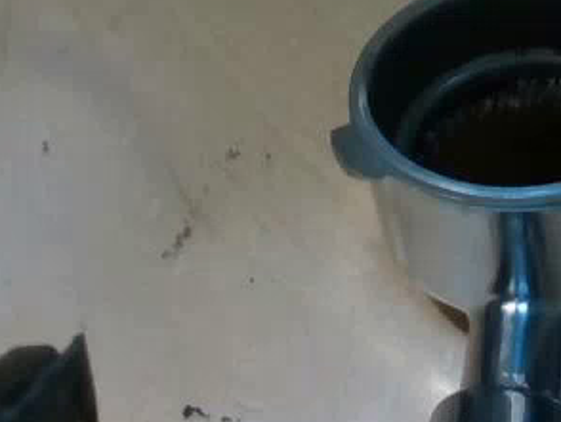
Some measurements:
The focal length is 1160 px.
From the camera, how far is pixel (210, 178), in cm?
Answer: 24.2
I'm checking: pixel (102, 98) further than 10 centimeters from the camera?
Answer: Yes.
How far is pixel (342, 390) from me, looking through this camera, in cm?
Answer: 20.6
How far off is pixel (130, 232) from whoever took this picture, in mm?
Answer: 237
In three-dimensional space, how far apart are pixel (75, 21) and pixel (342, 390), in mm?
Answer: 120
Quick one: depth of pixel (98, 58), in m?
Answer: 0.270
